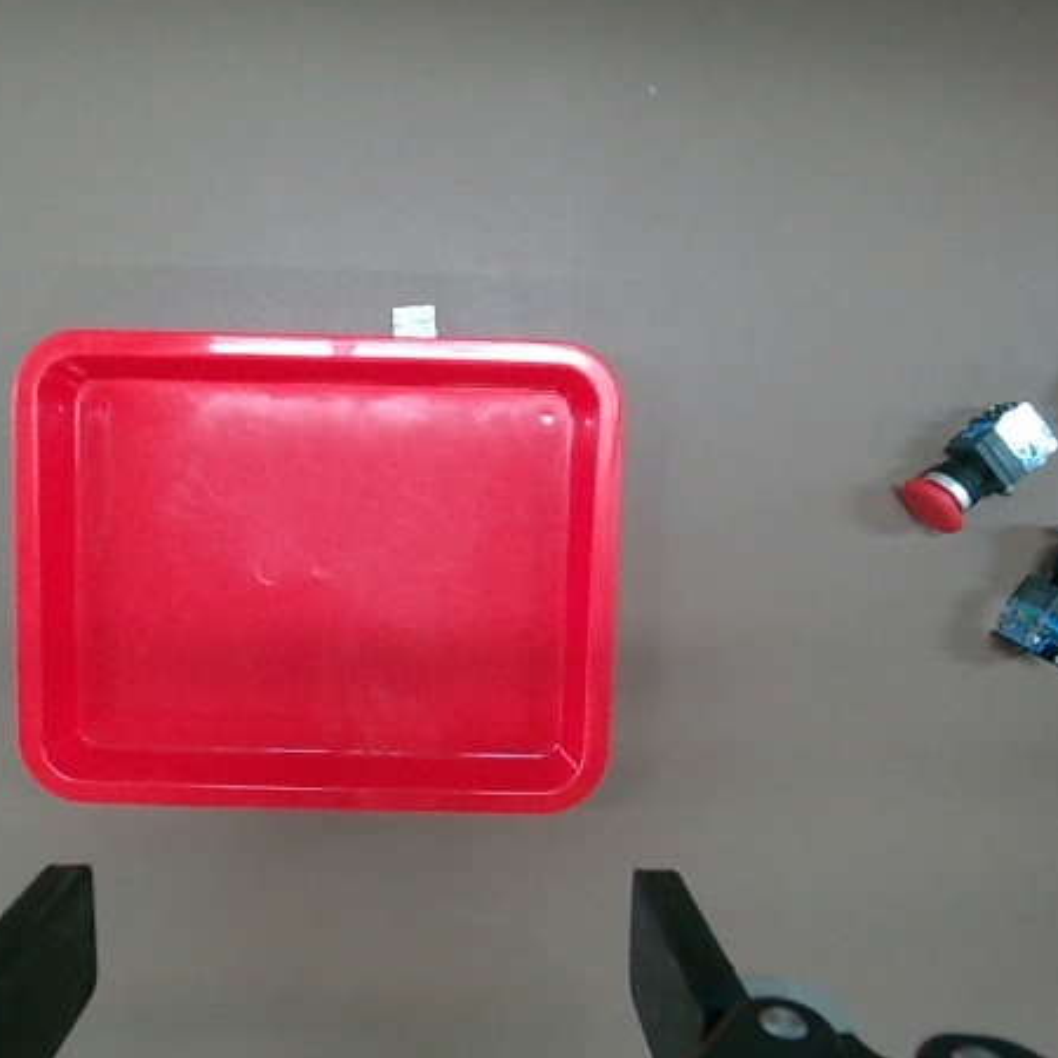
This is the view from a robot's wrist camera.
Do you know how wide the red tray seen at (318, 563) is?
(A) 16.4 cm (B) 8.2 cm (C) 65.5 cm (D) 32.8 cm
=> D
